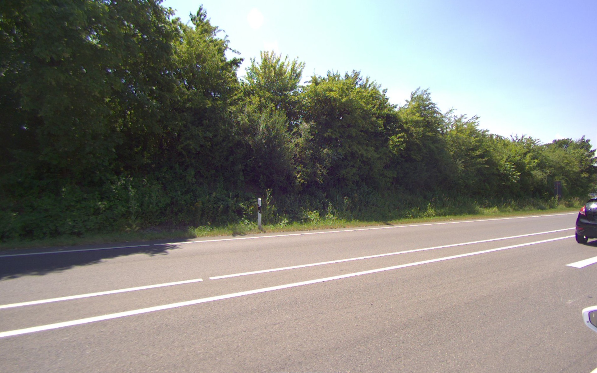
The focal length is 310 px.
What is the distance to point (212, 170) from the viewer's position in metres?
14.4

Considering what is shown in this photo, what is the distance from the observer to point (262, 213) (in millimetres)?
12678

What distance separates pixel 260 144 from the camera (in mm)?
14245

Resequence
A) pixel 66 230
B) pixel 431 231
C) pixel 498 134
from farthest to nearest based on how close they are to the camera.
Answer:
1. pixel 498 134
2. pixel 431 231
3. pixel 66 230

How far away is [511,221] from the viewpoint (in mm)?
14737

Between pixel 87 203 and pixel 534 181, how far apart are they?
4067 centimetres

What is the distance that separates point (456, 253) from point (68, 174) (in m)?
12.8

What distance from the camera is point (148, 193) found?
11.6 m

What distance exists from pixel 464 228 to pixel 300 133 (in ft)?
33.6

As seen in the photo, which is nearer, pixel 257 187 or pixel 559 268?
pixel 559 268

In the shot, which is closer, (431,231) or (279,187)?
(431,231)

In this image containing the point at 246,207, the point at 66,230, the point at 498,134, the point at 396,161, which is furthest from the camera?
the point at 498,134

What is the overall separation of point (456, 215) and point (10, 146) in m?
20.1

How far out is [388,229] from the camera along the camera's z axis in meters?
11.0

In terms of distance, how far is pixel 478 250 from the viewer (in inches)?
299

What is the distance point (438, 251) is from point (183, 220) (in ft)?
28.9

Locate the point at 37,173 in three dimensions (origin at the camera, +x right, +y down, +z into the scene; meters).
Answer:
(-9.27, -0.52, 10.78)

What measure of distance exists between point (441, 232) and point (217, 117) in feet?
34.2

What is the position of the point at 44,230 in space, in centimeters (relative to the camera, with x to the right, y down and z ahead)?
(-722, 113, 863)

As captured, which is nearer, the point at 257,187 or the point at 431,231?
the point at 431,231

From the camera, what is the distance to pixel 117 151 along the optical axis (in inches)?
513

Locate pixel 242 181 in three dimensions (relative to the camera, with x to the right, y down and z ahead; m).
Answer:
(-2.74, -0.32, 14.48)

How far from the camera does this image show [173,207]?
11.7 meters
